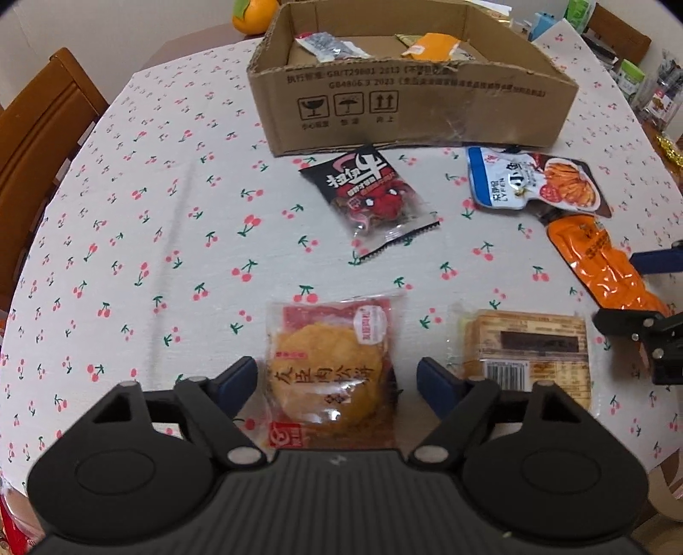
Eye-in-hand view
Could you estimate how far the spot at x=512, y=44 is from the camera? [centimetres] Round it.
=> Around 23 cm.
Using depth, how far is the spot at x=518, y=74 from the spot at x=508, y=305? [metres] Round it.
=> 0.16 m or so.
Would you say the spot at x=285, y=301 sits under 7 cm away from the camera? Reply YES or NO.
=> NO
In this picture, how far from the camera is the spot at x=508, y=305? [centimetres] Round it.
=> That's 17 cm.
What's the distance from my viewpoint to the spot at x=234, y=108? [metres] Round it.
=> Looks like 0.27 m.
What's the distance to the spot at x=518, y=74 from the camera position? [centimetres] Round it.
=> 16 cm, roughly.
